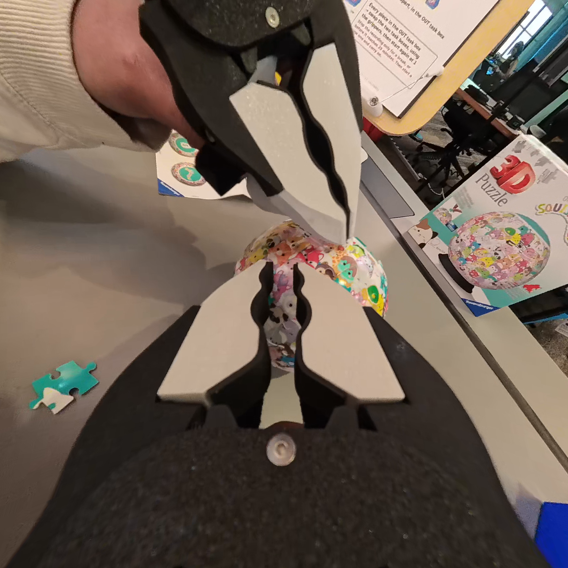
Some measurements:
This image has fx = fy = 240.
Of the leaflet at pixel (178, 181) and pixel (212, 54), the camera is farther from the leaflet at pixel (178, 181).
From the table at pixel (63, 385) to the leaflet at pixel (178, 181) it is 25.1 centimetres.
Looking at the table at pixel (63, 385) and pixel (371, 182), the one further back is pixel (371, 182).
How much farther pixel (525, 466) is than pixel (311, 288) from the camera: 18.7 centimetres.
